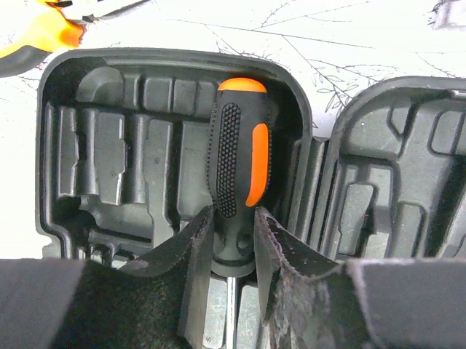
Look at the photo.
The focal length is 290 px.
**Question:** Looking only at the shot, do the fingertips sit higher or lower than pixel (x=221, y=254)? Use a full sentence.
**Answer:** In the shot, the fingertips appear higher than pixel (x=221, y=254).

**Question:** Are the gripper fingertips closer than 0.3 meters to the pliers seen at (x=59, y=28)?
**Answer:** Yes.

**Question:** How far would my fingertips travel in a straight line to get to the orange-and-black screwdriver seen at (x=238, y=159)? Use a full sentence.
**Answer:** The Euclidean distance from the gripper fingertips to the orange-and-black screwdriver seen at (x=238, y=159) is 3.7 centimeters.

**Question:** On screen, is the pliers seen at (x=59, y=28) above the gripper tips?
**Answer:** Yes.

